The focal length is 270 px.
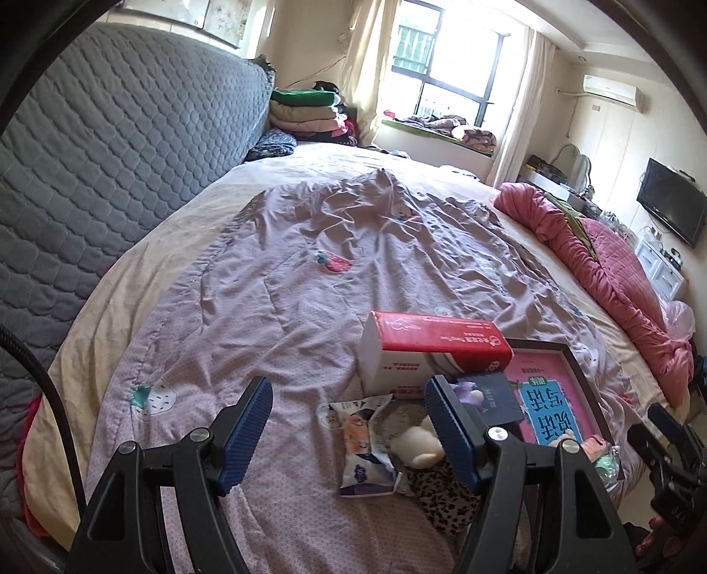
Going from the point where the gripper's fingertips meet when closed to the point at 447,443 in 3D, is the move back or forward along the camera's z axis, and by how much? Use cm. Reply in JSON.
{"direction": "back", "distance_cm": 4.4}

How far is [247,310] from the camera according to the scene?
36.1 centimetres

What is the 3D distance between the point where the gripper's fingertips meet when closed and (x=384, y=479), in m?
0.150

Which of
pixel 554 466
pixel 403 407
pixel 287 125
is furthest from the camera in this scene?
pixel 287 125

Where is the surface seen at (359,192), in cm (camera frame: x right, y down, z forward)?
(2.2, -30.3, 66.0)

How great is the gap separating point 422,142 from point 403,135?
0.733 ft

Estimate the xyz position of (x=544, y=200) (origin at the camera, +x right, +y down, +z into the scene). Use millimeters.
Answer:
(888, -497, 937)

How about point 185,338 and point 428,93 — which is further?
point 428,93

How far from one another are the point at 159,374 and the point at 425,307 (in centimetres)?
40.9

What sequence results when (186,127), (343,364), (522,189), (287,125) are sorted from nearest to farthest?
1. (343,364)
2. (186,127)
3. (522,189)
4. (287,125)

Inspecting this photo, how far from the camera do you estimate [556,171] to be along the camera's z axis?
2.329 m

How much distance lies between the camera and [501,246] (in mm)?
690

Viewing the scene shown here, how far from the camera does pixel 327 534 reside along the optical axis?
0.177 metres

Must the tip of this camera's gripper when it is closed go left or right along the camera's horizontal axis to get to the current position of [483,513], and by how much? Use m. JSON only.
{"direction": "right", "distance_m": 0.032}

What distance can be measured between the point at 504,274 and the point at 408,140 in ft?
8.389

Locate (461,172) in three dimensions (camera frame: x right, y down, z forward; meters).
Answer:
(0.912, -1.122, 1.893)

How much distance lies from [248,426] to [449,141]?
3.224 m

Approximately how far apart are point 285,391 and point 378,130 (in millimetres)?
2626

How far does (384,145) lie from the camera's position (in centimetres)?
248.6

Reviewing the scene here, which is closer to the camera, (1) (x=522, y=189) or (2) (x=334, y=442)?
(2) (x=334, y=442)

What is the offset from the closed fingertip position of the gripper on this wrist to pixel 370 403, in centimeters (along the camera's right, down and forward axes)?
(2.0, 6.5, 14.4)

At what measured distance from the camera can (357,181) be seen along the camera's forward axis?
27.30 inches

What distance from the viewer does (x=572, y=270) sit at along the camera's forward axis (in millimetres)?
797

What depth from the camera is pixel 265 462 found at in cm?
21.7

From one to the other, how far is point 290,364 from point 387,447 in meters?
0.147

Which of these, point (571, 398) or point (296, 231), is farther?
point (296, 231)

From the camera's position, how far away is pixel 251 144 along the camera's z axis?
1.103 meters
